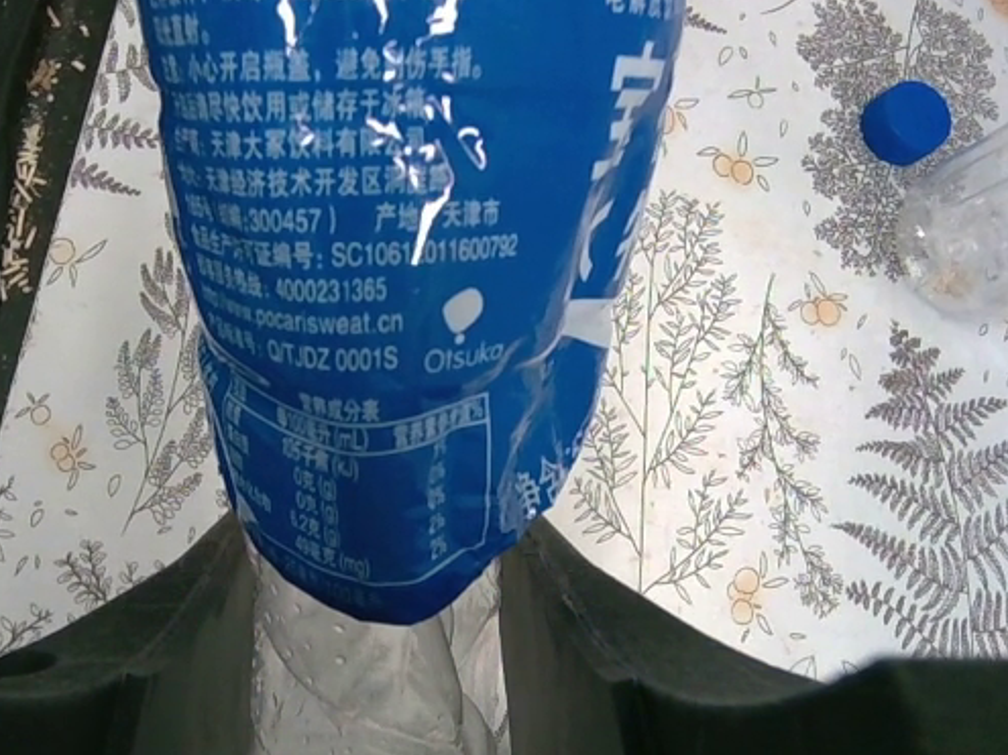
Could you tell me the width of the blue cap at (907, 121)? Give it in inches. Answer in JSON.
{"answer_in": 1.3}
